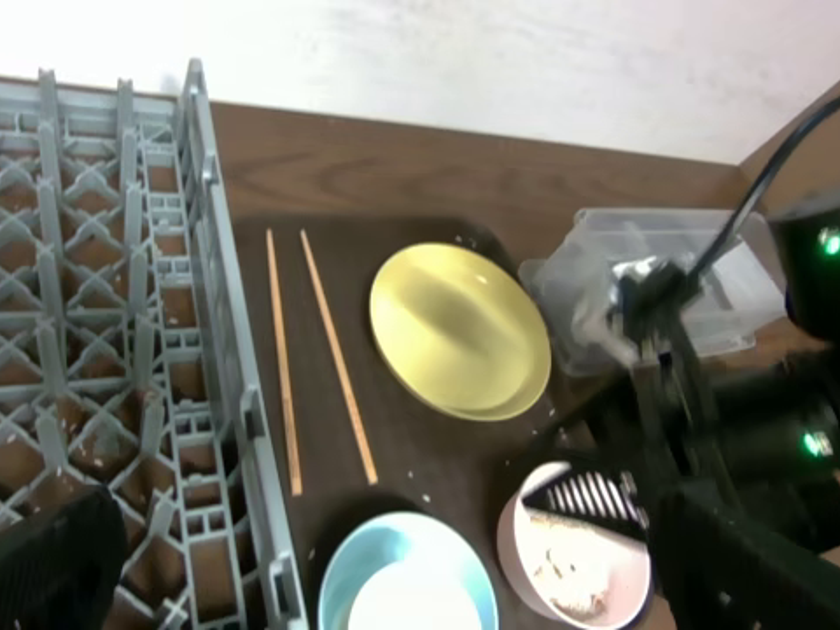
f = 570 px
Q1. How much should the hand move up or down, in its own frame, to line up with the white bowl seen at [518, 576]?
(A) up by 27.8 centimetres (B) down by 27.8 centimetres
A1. (B) down by 27.8 centimetres

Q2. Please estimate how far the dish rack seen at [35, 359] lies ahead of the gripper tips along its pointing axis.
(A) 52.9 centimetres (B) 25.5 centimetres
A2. (B) 25.5 centimetres

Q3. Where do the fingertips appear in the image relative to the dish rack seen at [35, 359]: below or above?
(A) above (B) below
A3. (B) below

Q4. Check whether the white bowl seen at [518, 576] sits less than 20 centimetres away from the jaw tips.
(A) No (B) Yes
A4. (A) No

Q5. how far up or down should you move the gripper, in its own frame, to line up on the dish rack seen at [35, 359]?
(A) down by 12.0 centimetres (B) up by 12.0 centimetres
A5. (A) down by 12.0 centimetres

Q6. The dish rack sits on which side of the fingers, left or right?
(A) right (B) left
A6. (B) left

